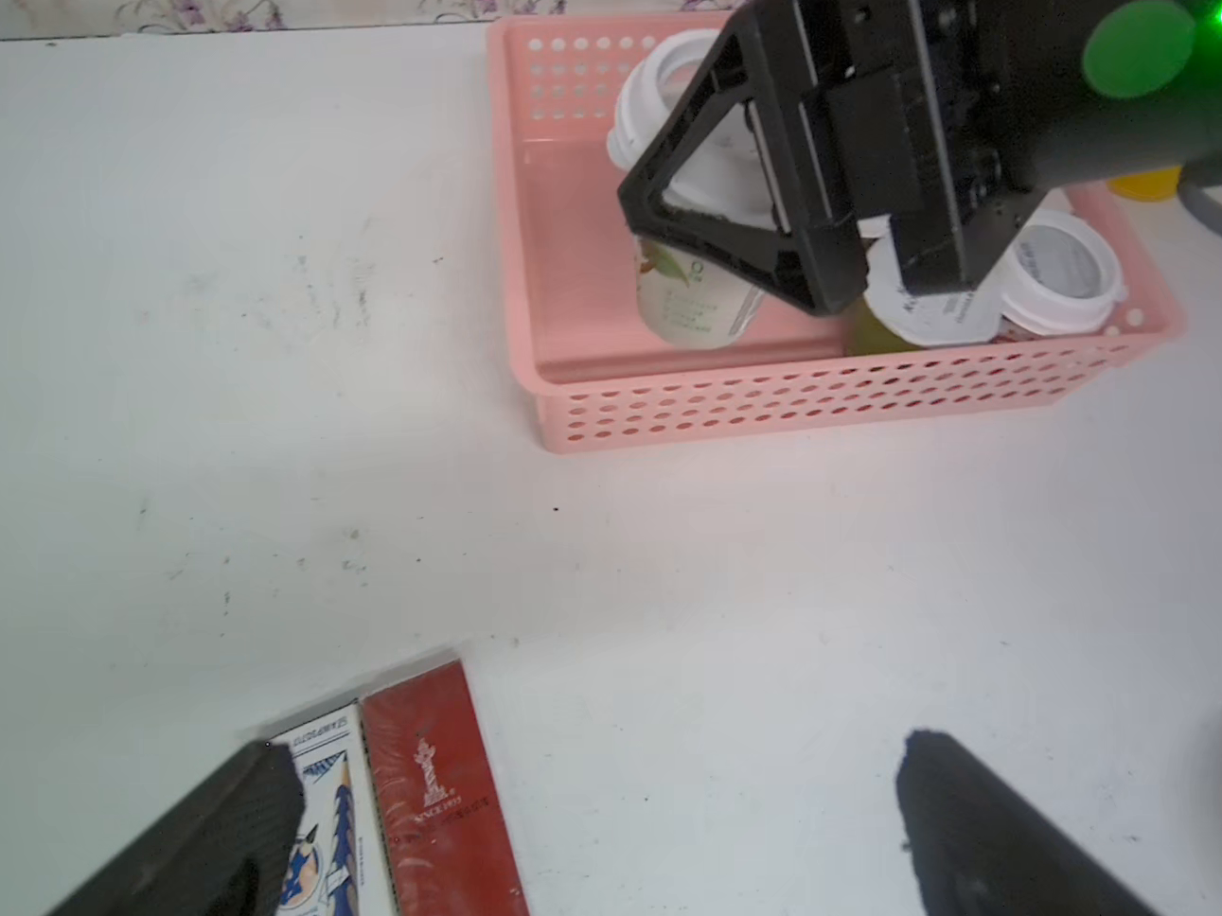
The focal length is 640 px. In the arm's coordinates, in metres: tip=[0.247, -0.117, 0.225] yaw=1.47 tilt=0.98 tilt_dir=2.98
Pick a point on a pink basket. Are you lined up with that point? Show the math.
Pink basket: at (616, 387)
Where the gripper would land if lowered vertically: (564, 781)
Gap right in the picture ~ 0.017 m
Gap up in the picture ~ 0.142 m
Picture right, in the arm's axes = (cos(yaw), sin(yaw)) = (cos(1.47), sin(1.47)) = (0.101, 0.995)
Picture up, in the arm's axes = (-sin(yaw), cos(yaw)) = (-0.995, 0.101)
Move = gap right * picture right + gap up * picture up = 0.017 * (0.101, 0.995) + 0.142 * (-0.995, 0.101) = (-0.140, 0.031) m
Goal = tip + move = (0.247, -0.117) + (-0.140, 0.031) = (0.107, -0.086) m
Distance to move = sqrt((-0.140)**2 + 0.031**2) = 0.143 m
Lined up (within 0.02 m)? 0.143 >= 0.02, so no
